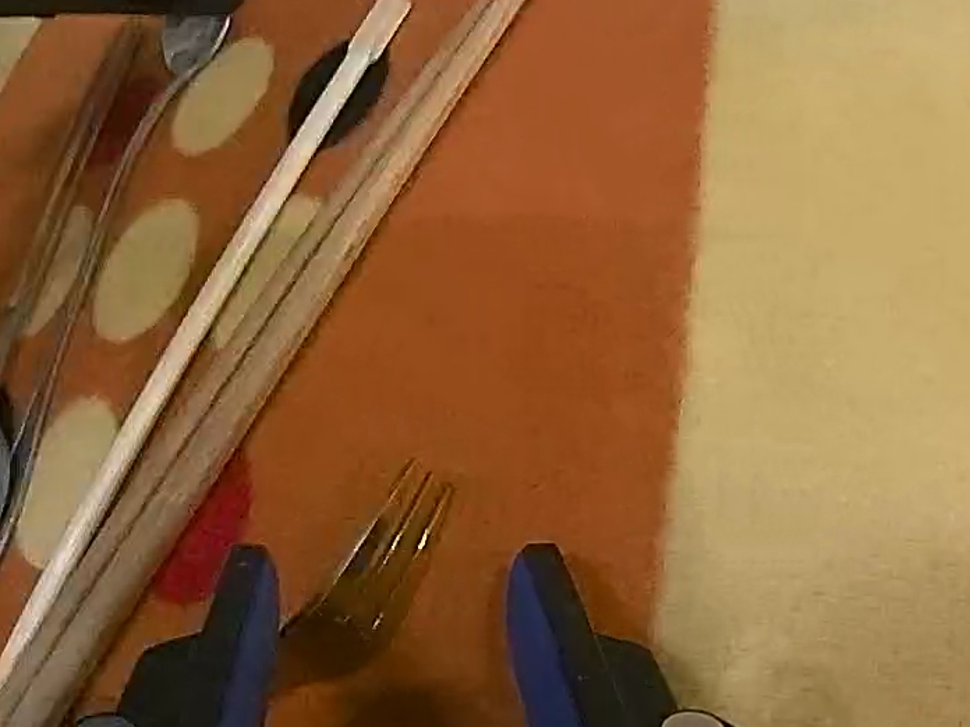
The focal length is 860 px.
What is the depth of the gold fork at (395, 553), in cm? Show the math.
Real size ≈ 4.2 cm
Edge pixels: (298, 685), (449, 481)
Size in the image = √((449 - 298)² + (685 - 481)²) = 254 px
Distance from the camera = focal length · real size / size in the image = 860 · 4.2 / 254 = 14.2 cm
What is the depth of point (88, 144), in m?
0.24
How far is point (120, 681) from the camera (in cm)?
15.0
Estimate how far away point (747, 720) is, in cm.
10.1
